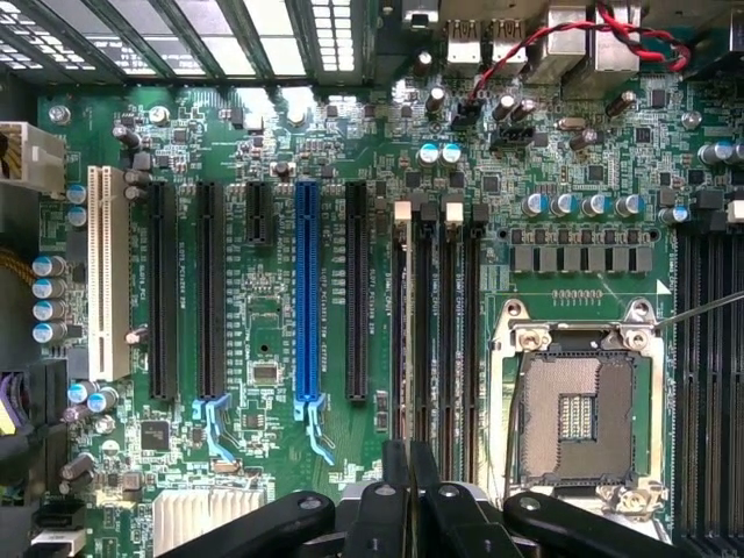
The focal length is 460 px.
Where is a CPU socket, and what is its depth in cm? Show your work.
Pixel: (577, 408)
Endpoints: (490, 395), (663, 409)
Size in pixels = √((663 - 490)² + (409 - 395)²) = 174 px
Physical size ≈ 7.8 cm
Distance from the camera = focal length × physical size / size in pixels = 460 × 7.8 / 174 = 20.6 cm
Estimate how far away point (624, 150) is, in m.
0.20
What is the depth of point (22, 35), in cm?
15.6
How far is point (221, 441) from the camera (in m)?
0.20
